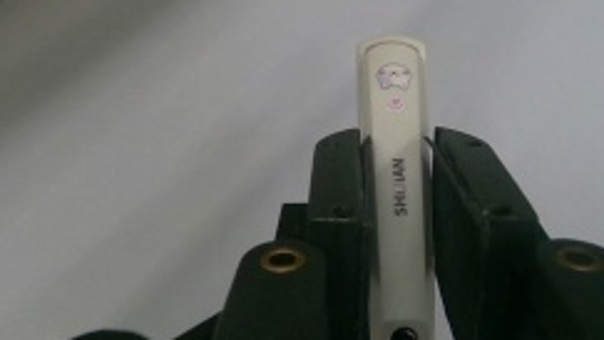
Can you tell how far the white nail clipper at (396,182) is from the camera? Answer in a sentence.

The white nail clipper at (396,182) has a depth from the camera of 8.9 centimeters.

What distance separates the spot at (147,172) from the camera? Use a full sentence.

The distance between the camera and the spot at (147,172) comes out to 17.7 centimeters.

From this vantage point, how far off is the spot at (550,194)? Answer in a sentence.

From the lens, the spot at (550,194) is about 17.2 centimeters away.

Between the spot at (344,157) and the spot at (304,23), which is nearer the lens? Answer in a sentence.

Comparing the spot at (304,23) with the spot at (344,157), the nearer to the camera is the spot at (344,157).

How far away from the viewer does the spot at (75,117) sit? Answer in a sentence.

Relative to the camera, the spot at (75,117) sits at a depth of 18.6 centimeters.

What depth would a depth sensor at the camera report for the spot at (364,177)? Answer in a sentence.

The spot at (364,177) appears at a camera distance of 8.9 centimeters.

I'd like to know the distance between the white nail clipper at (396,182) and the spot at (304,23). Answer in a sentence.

The estimated distance from the spot at (304,23) to the white nail clipper at (396,182) is 12.7 centimeters.

